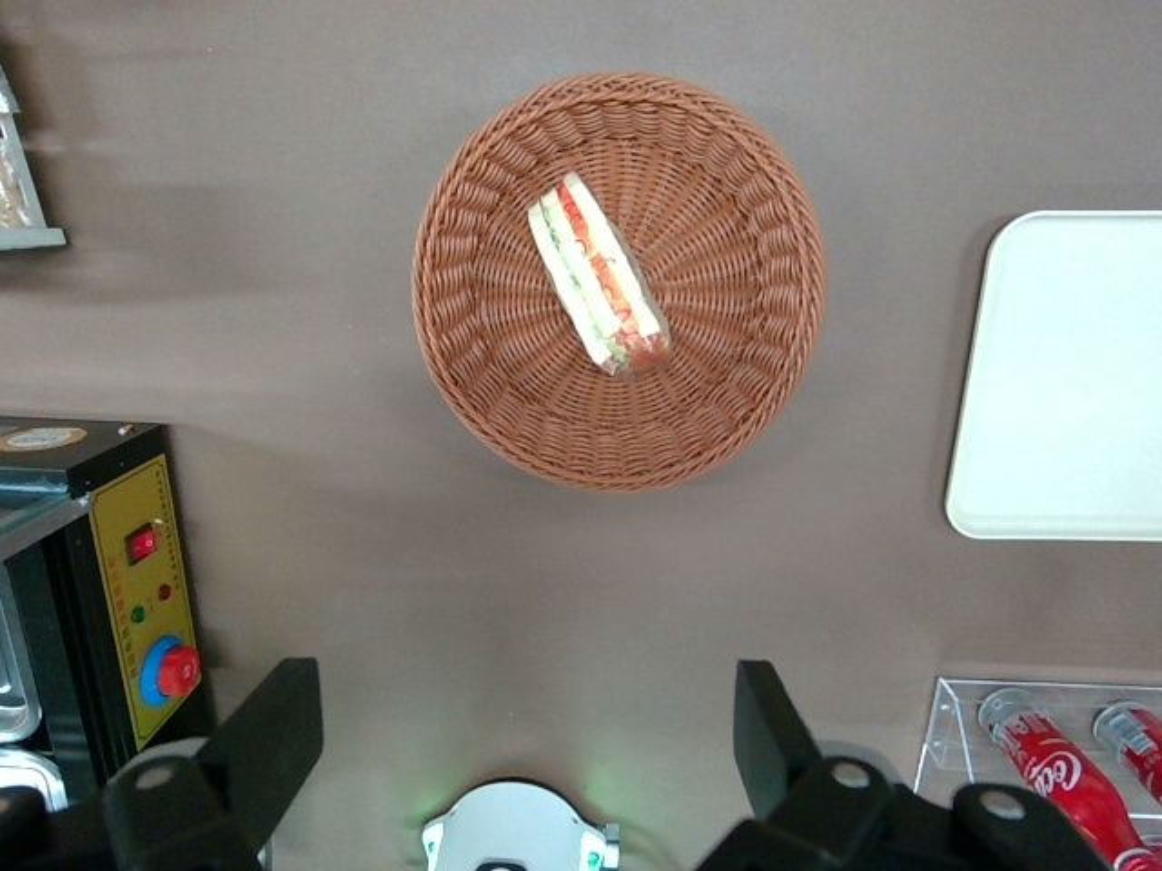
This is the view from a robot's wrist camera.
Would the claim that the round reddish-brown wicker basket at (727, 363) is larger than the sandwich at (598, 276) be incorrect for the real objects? no
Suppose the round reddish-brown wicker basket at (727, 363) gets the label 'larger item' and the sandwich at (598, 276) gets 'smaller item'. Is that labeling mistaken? no
